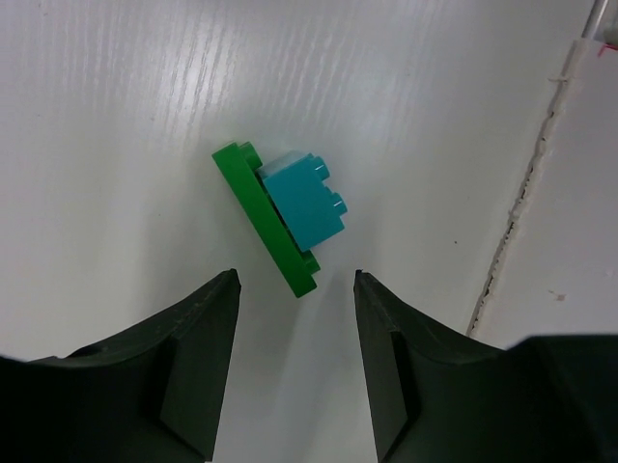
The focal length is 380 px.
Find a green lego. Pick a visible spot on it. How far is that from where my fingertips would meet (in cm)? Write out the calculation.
Where the fingertips would meet: pixel (295, 279), depth ≈ 14.9 cm
Green lego: pixel (237, 161), depth ≈ 13.2 cm
Forward = object depth - fingertip depth = 13.2 - 14.9 = -1.7 cm
Right of the fingertips ≈ -2.0 cm
Down from the fingertips ≈ -4.3 cm
Distance = √(forward² + right² + down²) = √((-1.7)² + (-2.0)² + (-4.3)²) = 5.0 cm
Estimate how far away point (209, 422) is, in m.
0.109
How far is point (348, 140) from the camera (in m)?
0.166
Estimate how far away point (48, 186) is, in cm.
14.8
